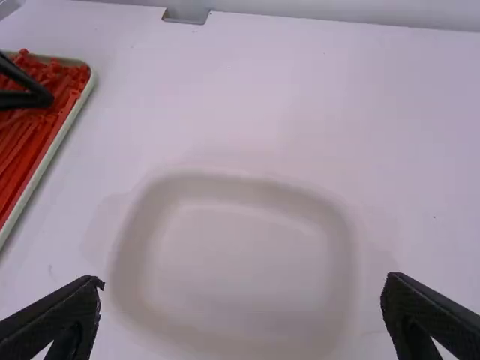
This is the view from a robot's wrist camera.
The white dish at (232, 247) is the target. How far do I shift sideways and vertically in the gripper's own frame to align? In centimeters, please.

Move the gripper 0.9 centimeters to the left and 9.3 centimeters down.

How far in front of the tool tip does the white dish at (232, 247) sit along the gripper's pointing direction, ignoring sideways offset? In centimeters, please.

14.2 centimeters in the pointing direction.

